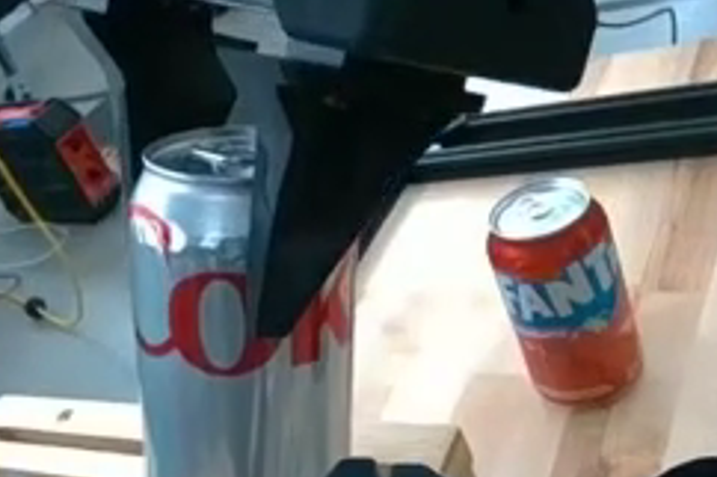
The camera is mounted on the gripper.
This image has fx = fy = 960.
Would you mind estimating how wide the red can at 546,247 is? (in m) Answer in a sentence.
I'd say 0.062 m.
How far away from the viewer does the Diet Coke can at 244,395 sit? (in m) Tell me briefly.
Looks like 0.260 m.
How much does the red can at 546,247 measure along its longest side? (in m) Tell me briefly.
Best guess, 0.127 m.
